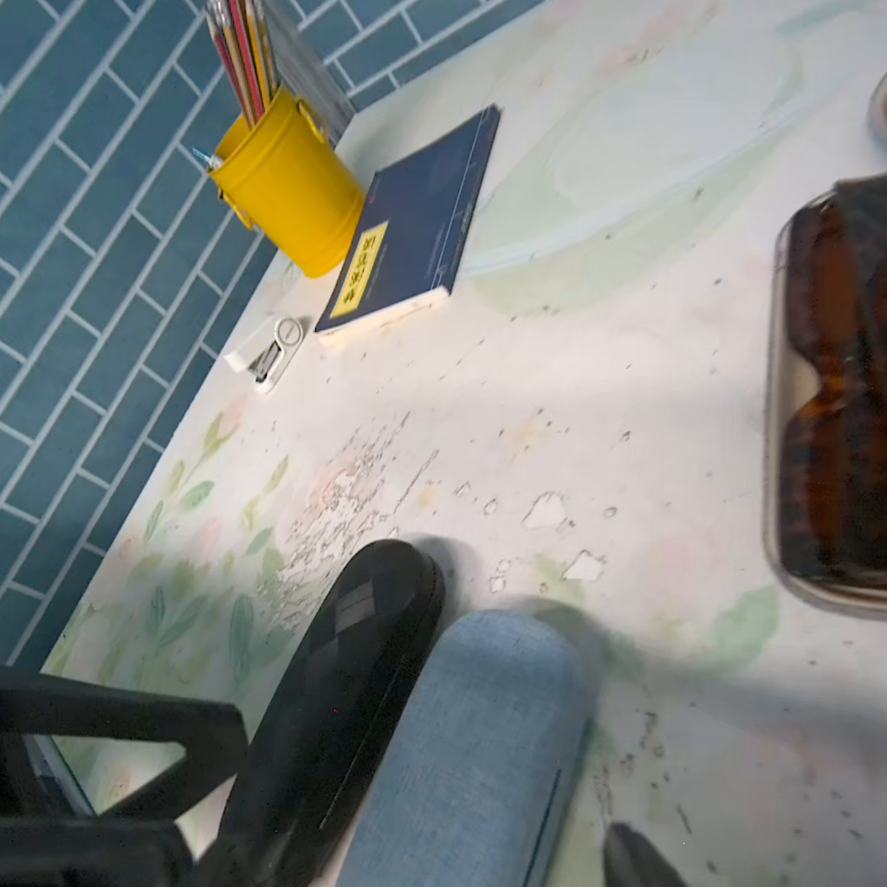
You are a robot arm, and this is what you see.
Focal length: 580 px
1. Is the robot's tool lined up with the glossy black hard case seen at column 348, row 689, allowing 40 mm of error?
No
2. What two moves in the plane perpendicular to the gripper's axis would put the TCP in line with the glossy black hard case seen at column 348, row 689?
Left by 32 mm / down by 81 mm
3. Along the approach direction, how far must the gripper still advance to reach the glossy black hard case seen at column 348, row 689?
130 mm
